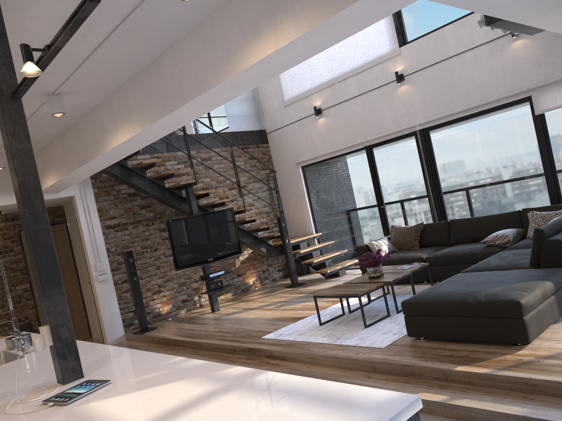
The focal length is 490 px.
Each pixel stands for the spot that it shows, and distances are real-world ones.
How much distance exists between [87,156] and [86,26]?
228cm

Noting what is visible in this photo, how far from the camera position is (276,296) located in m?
7.61

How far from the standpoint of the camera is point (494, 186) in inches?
262

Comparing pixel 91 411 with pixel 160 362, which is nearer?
pixel 91 411

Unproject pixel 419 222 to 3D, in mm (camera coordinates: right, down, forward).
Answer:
(2165, 67, 7603)

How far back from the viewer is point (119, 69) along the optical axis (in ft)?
12.6

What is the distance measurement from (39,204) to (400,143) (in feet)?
20.2

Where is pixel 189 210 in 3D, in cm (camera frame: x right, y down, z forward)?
(-140, -12, 747)

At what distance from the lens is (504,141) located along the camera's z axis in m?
6.47

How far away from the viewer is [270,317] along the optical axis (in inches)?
245

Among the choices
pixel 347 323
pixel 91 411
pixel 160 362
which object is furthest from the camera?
pixel 347 323

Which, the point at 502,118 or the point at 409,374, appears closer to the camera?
the point at 409,374

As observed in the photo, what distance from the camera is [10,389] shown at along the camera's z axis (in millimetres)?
2487

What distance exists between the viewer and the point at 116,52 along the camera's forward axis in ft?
11.4

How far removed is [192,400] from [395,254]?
527 centimetres

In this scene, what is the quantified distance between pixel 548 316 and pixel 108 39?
368 cm

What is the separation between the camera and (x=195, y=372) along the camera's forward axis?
2082 mm

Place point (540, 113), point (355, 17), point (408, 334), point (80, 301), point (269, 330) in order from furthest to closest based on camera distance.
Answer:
point (80, 301)
point (540, 113)
point (269, 330)
point (408, 334)
point (355, 17)

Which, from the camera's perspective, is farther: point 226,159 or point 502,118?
point 226,159

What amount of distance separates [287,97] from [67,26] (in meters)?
7.53

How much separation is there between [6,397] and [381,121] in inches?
258

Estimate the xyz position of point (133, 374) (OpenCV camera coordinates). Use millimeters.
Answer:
(-690, 729, 2270)

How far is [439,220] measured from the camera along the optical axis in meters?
7.29
